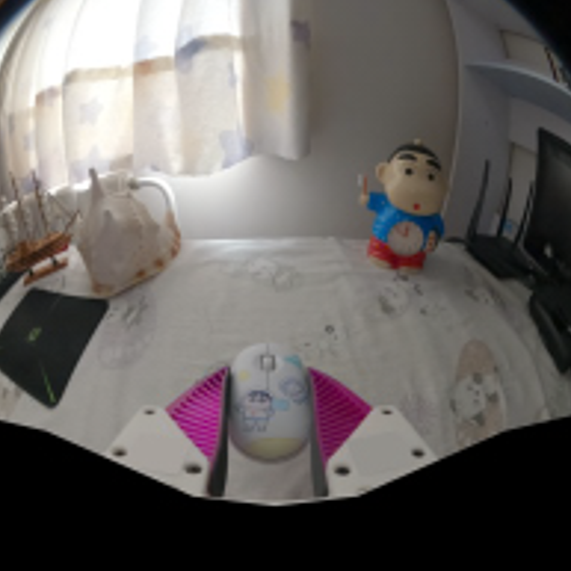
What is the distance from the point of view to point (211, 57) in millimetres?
348

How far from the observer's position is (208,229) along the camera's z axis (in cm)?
73.4

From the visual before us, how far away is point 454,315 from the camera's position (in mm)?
350

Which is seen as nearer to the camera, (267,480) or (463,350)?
(267,480)

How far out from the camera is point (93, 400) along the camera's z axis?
209mm

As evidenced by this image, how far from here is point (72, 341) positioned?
264mm

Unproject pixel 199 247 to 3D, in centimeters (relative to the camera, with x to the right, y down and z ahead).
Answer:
(-16.4, -7.3, 47.4)

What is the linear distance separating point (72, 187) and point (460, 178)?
1.164m

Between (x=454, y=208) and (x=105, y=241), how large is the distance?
0.918 meters

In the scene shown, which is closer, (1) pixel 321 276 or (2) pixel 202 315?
(2) pixel 202 315

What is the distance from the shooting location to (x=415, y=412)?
0.233 m

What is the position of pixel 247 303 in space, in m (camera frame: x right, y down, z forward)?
(-0.054, 0.025, 0.361)

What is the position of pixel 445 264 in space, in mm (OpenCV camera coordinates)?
(332, -38, 462)

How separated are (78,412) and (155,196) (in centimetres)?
59.3

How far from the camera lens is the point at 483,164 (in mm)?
574

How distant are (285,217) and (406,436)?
2.295 feet

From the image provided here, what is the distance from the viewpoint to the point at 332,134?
0.586 metres

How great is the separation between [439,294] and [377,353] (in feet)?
0.621

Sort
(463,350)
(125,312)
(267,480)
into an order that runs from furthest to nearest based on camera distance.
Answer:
(125,312) → (463,350) → (267,480)

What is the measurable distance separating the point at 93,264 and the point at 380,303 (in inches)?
17.67

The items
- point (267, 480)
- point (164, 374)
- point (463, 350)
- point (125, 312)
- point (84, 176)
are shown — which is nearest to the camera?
point (267, 480)

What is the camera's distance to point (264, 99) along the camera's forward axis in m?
0.497

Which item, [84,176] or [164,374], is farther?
[84,176]
